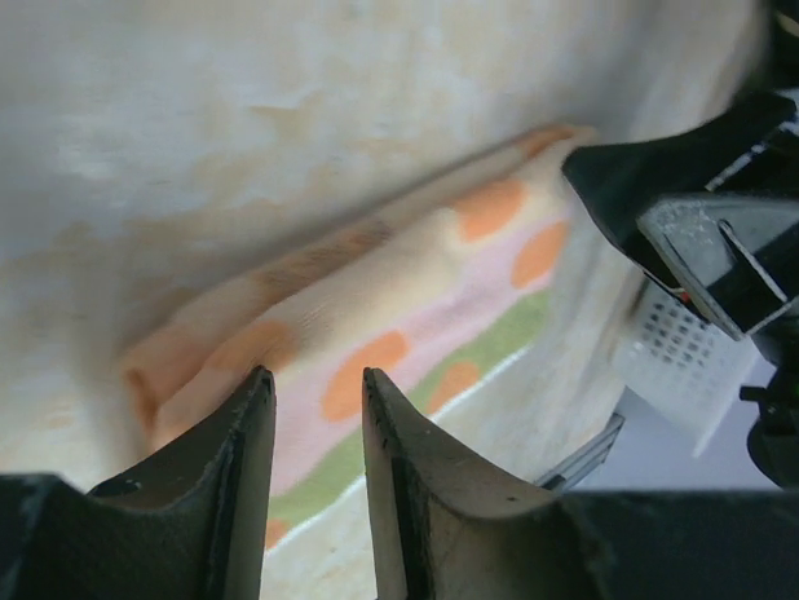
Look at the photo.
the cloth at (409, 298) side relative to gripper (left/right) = right
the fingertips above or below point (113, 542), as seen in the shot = above
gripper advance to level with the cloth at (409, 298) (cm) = 5
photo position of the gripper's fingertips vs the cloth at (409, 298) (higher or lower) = lower
